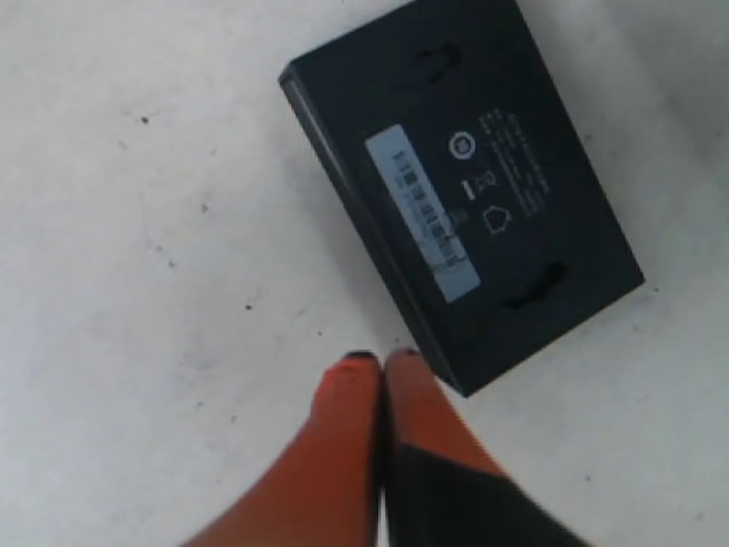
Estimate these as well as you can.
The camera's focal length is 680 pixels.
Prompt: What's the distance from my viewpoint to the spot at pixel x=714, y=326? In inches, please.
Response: Roughly 7.5 inches

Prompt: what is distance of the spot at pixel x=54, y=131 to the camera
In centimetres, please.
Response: Roughly 14.6 centimetres

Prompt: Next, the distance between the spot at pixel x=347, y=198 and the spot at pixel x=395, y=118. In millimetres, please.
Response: Roughly 22 millimetres

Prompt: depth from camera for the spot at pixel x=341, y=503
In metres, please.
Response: Roughly 0.074 metres

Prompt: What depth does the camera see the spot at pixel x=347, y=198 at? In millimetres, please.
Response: Roughly 152 millimetres

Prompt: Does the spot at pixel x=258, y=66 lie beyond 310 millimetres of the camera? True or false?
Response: False

